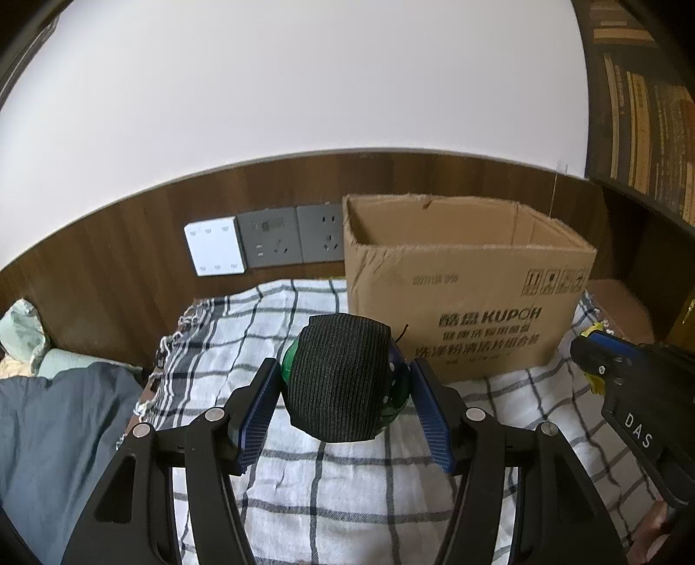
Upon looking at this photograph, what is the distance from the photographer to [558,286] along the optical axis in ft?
0.580

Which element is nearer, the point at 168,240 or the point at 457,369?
the point at 457,369

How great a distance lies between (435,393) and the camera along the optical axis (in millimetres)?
83

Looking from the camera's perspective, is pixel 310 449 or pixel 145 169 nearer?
pixel 310 449

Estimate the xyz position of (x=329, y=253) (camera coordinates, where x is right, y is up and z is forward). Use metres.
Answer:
(-0.021, 0.059, 0.376)

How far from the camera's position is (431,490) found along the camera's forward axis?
161 mm

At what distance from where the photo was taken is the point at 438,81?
270 millimetres

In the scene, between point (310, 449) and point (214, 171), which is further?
point (214, 171)

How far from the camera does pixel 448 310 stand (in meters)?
0.190

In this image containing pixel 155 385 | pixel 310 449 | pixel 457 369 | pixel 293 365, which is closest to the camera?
pixel 293 365

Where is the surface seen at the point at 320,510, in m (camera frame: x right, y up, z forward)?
(-0.018, -0.164, 0.154)

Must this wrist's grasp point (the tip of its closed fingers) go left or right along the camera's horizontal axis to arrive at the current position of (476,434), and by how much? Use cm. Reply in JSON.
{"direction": "right", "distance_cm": 3.8}

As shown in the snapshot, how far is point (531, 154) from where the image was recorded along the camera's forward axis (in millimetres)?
318

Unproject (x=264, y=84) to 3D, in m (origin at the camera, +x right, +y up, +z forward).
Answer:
(-0.110, 0.291, 0.273)

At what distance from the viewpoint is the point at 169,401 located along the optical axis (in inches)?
9.69

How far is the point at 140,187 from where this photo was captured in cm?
33.8

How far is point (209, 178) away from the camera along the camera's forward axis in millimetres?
311

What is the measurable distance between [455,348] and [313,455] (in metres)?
0.151

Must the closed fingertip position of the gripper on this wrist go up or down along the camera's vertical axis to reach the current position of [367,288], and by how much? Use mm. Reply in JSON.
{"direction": "up", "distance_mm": 39}

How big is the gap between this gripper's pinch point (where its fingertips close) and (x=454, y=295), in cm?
10.1

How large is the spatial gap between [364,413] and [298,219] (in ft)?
0.993

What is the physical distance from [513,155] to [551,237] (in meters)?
0.193

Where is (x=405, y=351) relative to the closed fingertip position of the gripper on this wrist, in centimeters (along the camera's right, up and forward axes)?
(5.1, -1.2, 8.4)

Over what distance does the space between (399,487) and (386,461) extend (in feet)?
0.088

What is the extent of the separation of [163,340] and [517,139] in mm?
625

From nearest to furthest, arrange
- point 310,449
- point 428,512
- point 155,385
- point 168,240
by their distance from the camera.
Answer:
point 428,512
point 310,449
point 155,385
point 168,240
